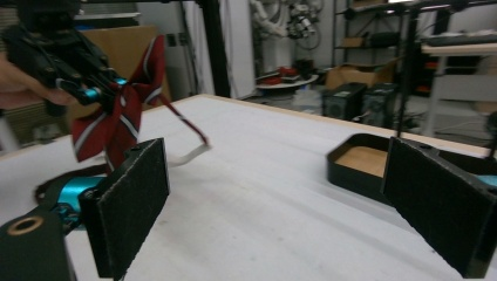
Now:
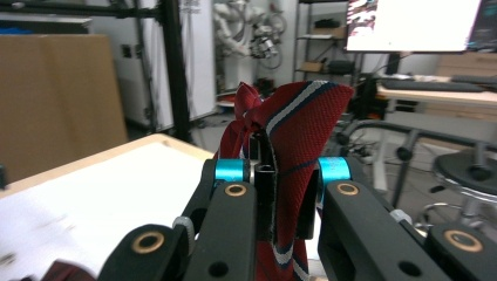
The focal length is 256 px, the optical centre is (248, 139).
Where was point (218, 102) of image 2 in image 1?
[257, 85]
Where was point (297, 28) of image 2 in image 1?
[335, 4]
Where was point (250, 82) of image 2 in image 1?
[288, 64]
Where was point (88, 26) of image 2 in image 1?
[138, 19]
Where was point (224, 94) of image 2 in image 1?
[263, 76]
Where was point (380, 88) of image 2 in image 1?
[424, 47]
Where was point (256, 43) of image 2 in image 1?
[293, 24]
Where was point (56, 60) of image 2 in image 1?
[114, 50]
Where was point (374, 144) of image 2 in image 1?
[422, 115]
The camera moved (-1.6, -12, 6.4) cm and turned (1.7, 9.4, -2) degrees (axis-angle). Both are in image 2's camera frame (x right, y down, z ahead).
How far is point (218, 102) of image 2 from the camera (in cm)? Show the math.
Match in image 1: (257, 85)
Lens distortion: small
Without the rotation = (257, 85) rotated by (-1.7, -9.4, 2) degrees = (217, 92)
Disparity in y = 92 - 102 = -10 px
Pixels from centre = 92 - 139 = -47 px
Depth = (focal length * move down - pixels from centre * move ahead) / disparity = (256 * (-12) - (-47) * 6.4) / (-10) = (-3072 - (-300.8)) / (-10) = -2771.2 / (-10) = 277.1 cm
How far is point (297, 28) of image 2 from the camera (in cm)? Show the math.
Match in image 1: (335, 4)
Lens distortion: small
Without the rotation = (335, 4) rotated by (-1.7, -9.4, 2) degrees = (294, 21)
Disparity in y = 21 - 28 = -7 px, too small to triangulate
Depth by eye ~ 291.0 cm
